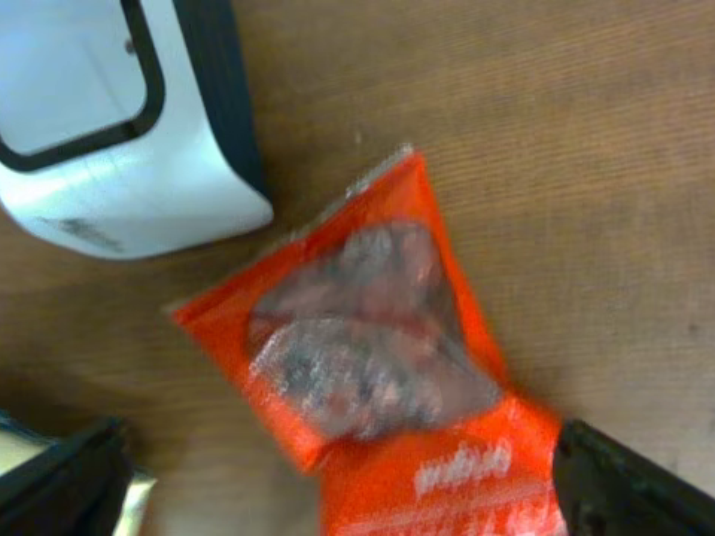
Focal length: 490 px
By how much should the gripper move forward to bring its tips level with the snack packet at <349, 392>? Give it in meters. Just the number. 0.07
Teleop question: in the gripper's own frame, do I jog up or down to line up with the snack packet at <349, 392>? down
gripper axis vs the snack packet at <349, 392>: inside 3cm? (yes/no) no
